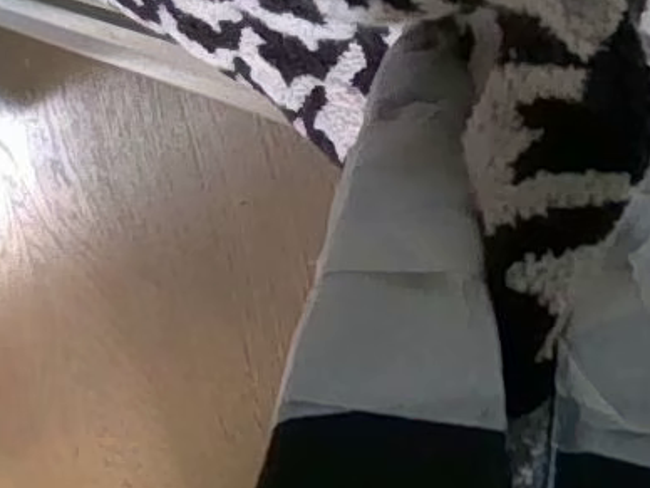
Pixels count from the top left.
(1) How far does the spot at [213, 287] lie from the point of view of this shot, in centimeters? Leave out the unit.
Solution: 65.5
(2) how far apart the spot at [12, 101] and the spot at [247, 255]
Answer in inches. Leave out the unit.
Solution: 8.8
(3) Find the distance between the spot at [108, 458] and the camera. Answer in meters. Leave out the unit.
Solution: 0.971
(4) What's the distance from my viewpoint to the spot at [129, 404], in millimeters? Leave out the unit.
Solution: 860
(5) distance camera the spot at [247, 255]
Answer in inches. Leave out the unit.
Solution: 23.8
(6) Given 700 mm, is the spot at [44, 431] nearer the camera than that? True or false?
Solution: False
